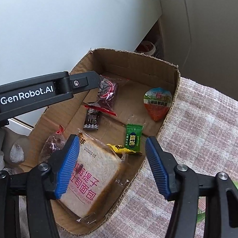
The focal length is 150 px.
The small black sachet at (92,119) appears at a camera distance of 24.8cm.
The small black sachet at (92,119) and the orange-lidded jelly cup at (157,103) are 11.0cm apart.
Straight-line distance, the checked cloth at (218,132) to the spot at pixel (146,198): 14.1cm.
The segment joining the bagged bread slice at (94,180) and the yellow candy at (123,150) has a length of 5.8cm.
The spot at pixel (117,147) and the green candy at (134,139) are 2.8cm apart.
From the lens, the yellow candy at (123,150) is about 20.2cm away.
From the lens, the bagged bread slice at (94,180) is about 16.9cm away.
